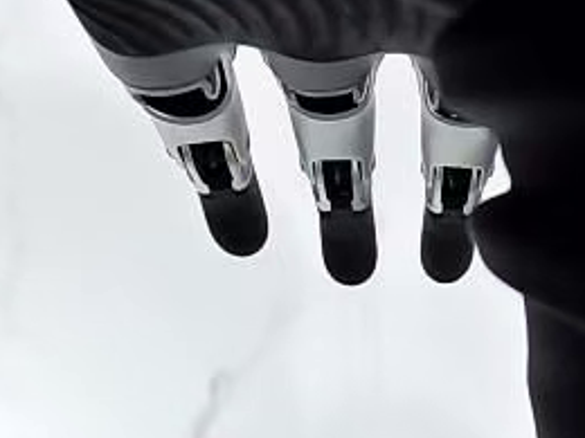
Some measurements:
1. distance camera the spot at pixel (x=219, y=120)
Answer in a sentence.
The camera is separated from the spot at pixel (x=219, y=120) by 0.151 m.
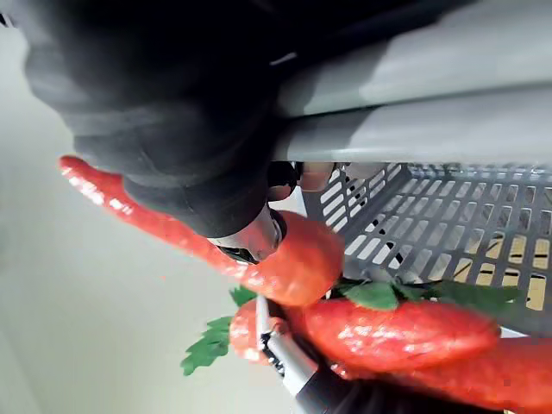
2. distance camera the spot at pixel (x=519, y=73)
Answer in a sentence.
The camera is separated from the spot at pixel (x=519, y=73) by 0.045 m.
